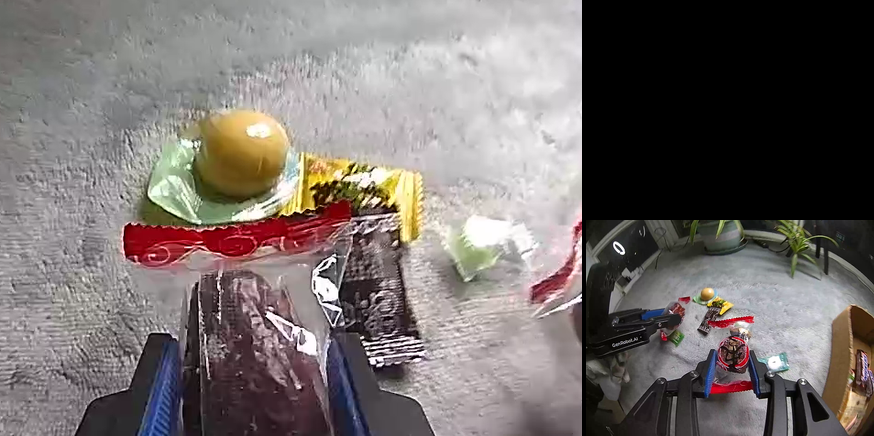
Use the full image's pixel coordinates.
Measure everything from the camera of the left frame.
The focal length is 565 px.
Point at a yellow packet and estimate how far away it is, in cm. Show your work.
Location: (361, 186)
Edges: (301, 179), (421, 209)
Apparent span = √((421 - 301)² + (209 - 179)²) = 124 px
Physical span ≈ 4.3 cm
Depth = focal length · physical span / apparent span = 565 · 4.3 / 124 = 19.6 cm
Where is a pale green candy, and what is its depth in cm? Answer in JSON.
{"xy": [484, 242], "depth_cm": 18.5}
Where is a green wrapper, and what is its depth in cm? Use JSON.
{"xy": [175, 183], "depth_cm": 17.5}
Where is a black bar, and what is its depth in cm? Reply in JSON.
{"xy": [379, 295], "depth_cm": 16.6}
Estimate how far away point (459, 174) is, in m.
0.21
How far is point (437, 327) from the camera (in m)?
0.17
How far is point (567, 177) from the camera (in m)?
0.23
